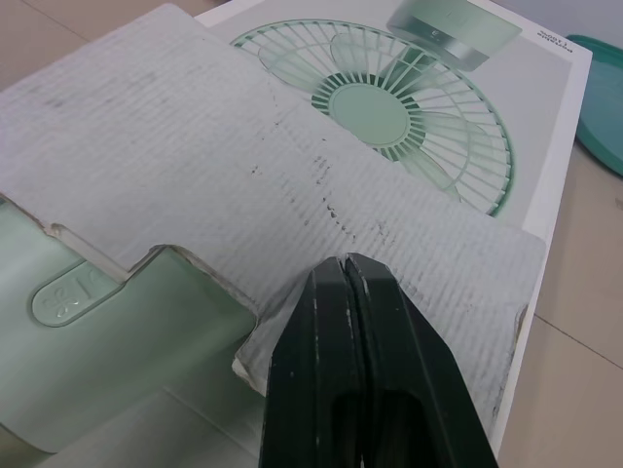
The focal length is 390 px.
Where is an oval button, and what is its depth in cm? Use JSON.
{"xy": [74, 292], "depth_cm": 9.1}
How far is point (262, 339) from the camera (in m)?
0.090
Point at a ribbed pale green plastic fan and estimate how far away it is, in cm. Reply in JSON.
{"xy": [410, 106], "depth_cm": 14.3}
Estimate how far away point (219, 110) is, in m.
0.118
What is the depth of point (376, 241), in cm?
10.7
